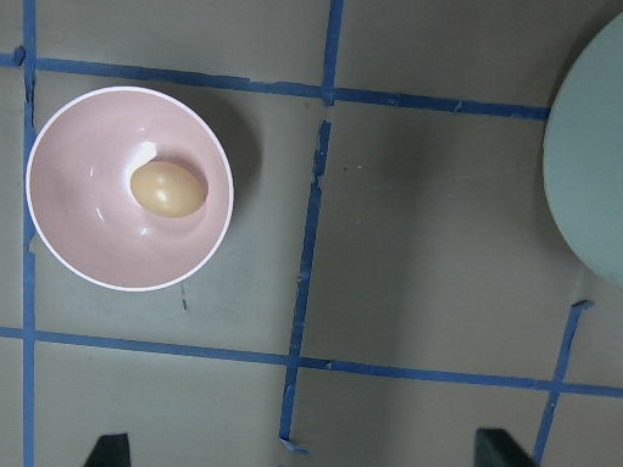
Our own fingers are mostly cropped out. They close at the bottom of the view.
Is the gripper going to be short of the egg even after moving 0.1 metres in the direction it points?
Answer:
Yep.
Where does the egg sit, left or right, with respect to the gripper?
Answer:
Left.
Say whether I should move up or down, in my camera's view, to point at the egg.
Answer:
Up.
